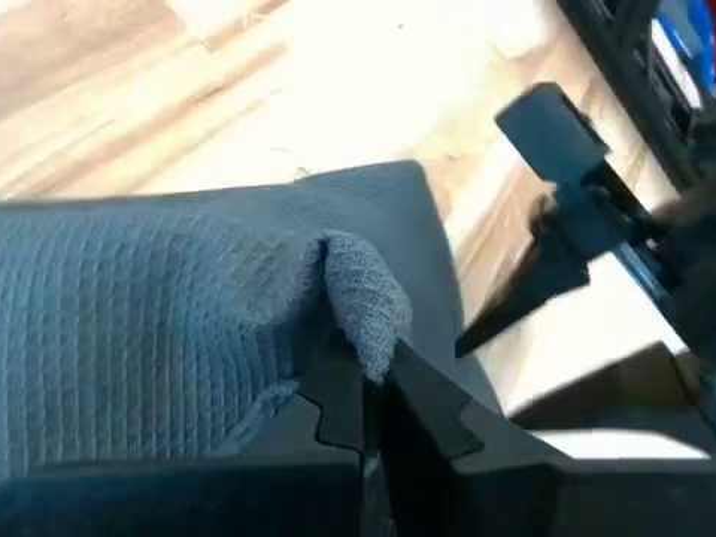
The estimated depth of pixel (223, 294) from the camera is 12 cm.
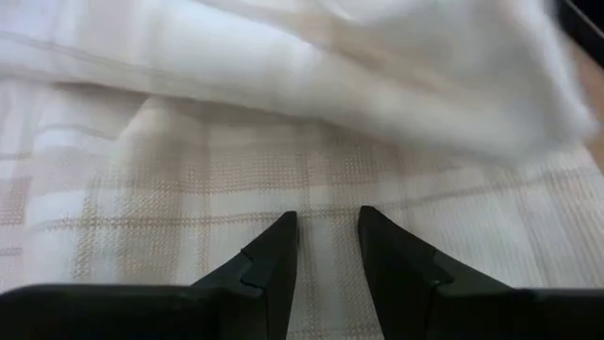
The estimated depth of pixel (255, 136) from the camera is 13 cm.
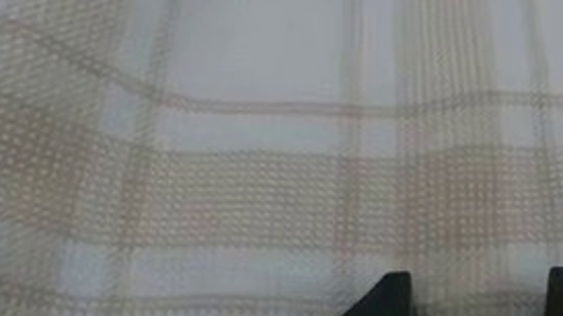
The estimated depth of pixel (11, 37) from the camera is 13 cm.
